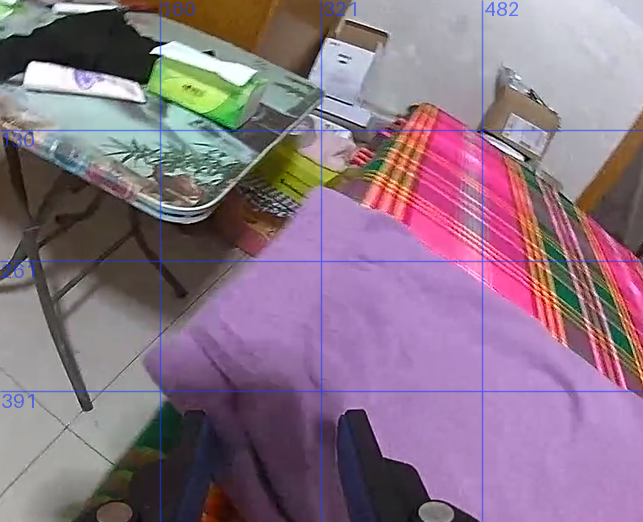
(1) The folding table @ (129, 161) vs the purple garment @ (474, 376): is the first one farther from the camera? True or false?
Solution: True
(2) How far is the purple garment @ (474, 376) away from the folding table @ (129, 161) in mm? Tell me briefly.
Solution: Close to 380mm.
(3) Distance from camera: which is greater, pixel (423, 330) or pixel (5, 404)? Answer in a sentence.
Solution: Pixel (5, 404) sits farther back.
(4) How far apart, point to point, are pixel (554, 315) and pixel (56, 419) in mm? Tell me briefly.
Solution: Approximately 815mm.
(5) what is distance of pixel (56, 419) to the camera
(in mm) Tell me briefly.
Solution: 730mm.
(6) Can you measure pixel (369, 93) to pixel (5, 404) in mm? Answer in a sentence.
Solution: I get 1343mm.
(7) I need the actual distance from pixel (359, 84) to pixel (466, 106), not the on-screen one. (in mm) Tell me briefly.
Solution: Around 351mm, point to point.
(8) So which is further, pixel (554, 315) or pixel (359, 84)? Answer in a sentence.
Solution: Pixel (359, 84) is further.
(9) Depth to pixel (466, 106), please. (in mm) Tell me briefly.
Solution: Around 1394mm.
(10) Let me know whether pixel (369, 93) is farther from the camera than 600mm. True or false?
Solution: True
